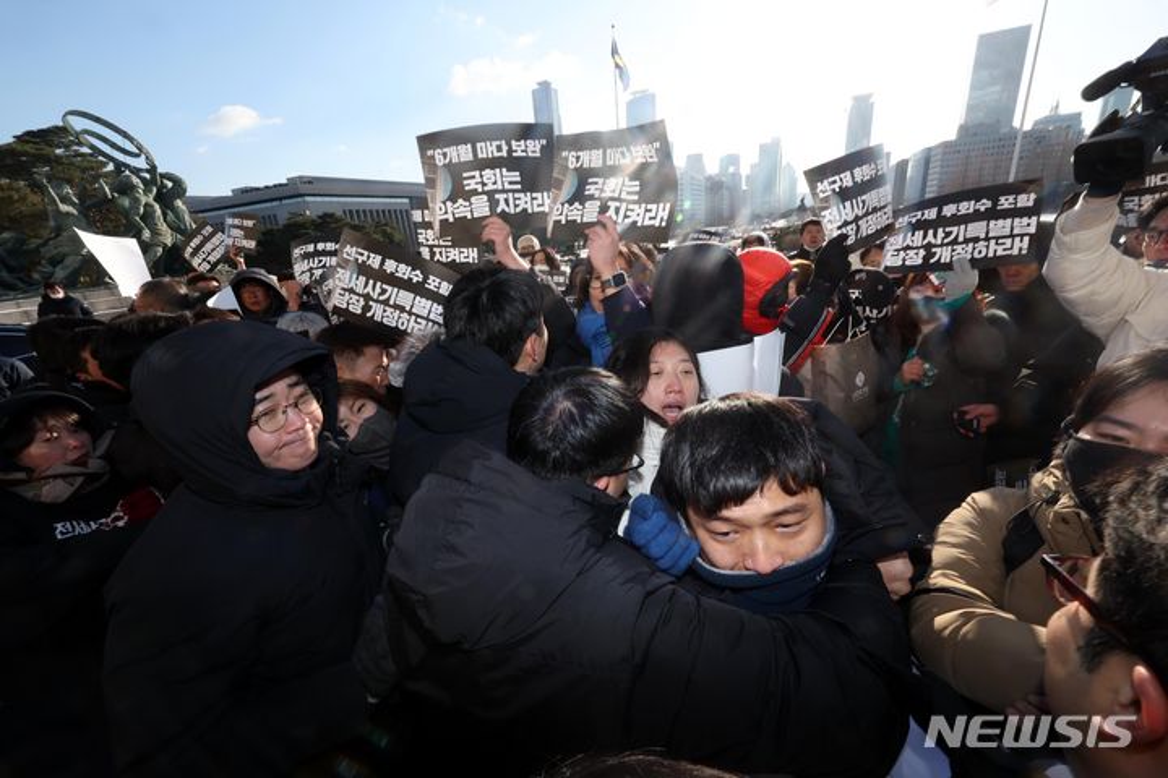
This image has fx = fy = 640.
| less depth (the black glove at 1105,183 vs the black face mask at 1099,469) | The black face mask |
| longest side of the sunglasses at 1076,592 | 15.9 cm |
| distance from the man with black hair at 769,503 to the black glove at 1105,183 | 95.5 cm |
